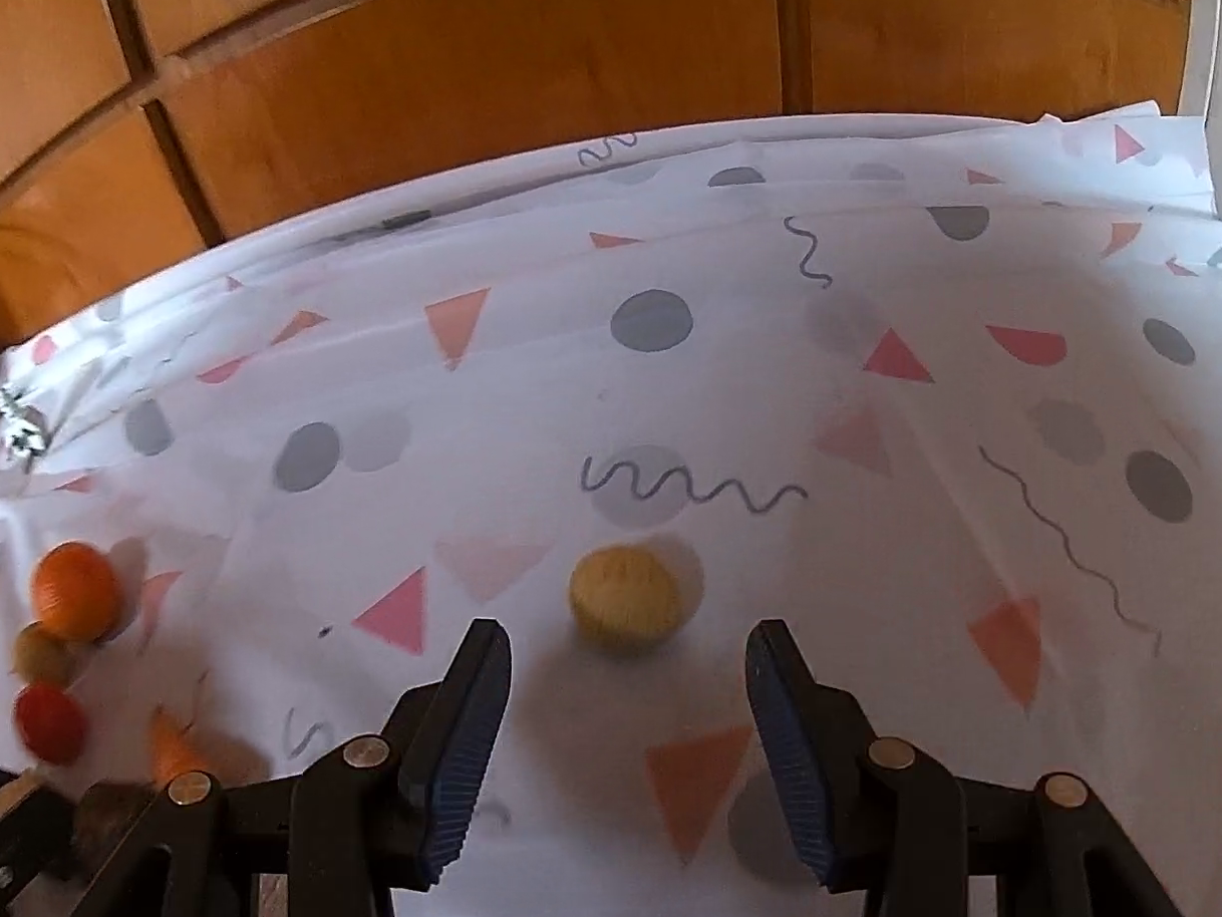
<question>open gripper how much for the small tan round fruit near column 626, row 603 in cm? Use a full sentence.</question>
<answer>The physical width of the small tan round fruit near column 626, row 603 comes out to 2.5 cm.</answer>
